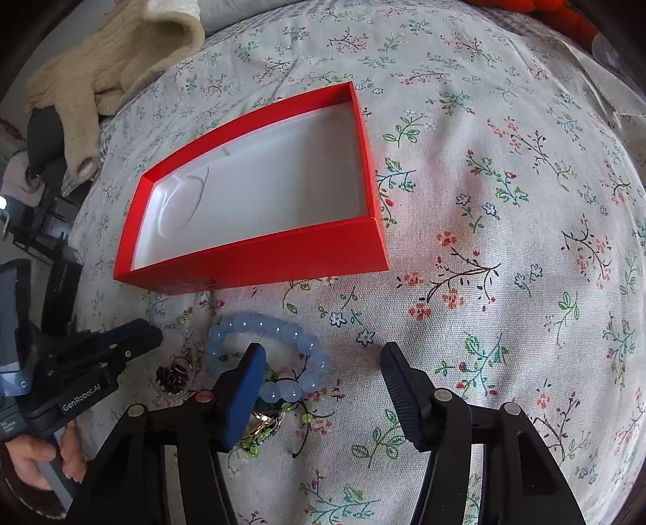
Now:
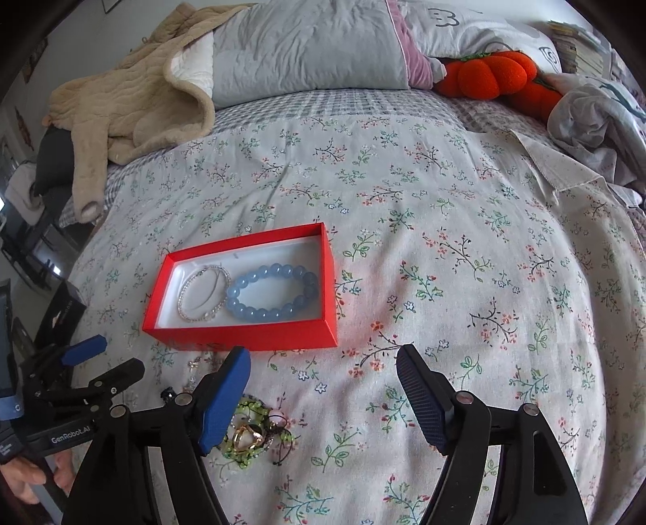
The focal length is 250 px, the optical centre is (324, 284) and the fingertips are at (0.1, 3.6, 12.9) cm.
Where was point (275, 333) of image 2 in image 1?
[290, 249]
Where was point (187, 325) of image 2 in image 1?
[167, 258]
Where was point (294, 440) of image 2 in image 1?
[324, 420]
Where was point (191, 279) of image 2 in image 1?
[171, 198]
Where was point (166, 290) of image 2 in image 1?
[142, 221]
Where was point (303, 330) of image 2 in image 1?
[332, 240]
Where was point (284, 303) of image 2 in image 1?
[299, 204]
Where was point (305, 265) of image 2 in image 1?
[330, 144]
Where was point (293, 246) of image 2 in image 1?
[309, 122]
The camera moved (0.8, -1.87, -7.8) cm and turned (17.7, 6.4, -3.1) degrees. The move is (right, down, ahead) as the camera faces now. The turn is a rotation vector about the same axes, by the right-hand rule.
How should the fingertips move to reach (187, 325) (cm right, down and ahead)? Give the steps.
Same point in image 1: (167, 258)
Lens distortion: noticeable, but triangulation still works here
Without the rotation = (167, 258) rotated by (-17.7, -6.4, 3.1) degrees = (122, 327)
Parallax in x = 122 - 187 = -65 px
Pixels from centre = 122 - 324 = -202 px
Depth = (focal length * move right - pixels from centre * move ahead) / parallax = (250 * 0.8 - (-202) * (-7.8)) / (-65) = (200 - 1575.6) / (-65) = -1375.6 / (-65) = 21.2 cm
Right of the camera ≈ -13.2 cm
Down from the camera ≈ 4.0 cm
Offset = (right, down, depth) - fingertips = (-13.2, 4.0, 21.2) - (0.1, 3.6, 12.9) = (-13.3, 0.4, 8.3) cm
Between the fingers? no
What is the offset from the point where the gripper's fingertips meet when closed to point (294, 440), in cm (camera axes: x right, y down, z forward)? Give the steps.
Same point in image 1: (324, 420)
Lens distortion: too large to triangulate
Depth ≈ 16.9 cm
Right of the camera ≈ -2.4 cm
Down from the camera ≈ 12.4 cm
Offset = (right, down, depth) - fingertips = (-2.4, 12.4, 16.9) - (0.1, 3.6, 12.9) = (-2.5, 8.8, 4.0) cm
Between the fingers? no
